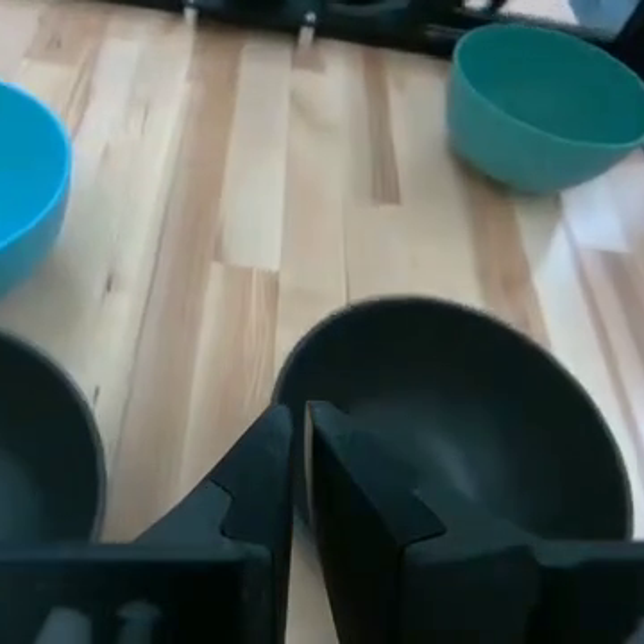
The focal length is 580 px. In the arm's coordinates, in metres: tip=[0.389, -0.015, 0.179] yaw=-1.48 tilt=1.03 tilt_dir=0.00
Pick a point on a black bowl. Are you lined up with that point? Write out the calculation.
Black bowl: pixel (476, 408)
Going straight down, the gripper lands at: (205, 632)
Offset right in the picture ~ 0.129 m
Offset up in the picture ~ 0.098 m
Picture right, in the arm's axes = (cos(yaw), sin(yaw)) = (cos(-1.48), sin(-1.48)) = (0.091, -0.996)
Picture up, in the arm's axes = (-sin(yaw), cos(yaw)) = (0.996, 0.091)
Move = offset right * picture right + offset up * picture up = 0.129 * (0.091, -0.996) + 0.098 * (0.996, 0.091) = (0.109, -0.120) m
New position = tip + move = (0.389, -0.015) + (0.109, -0.120) = (0.498, -0.135) m
Distance to move = sqrt(0.109**2 + (-0.120)**2) = 0.162 m
Lined up (within 0.02 m)? 0.162 >= 0.02, so no
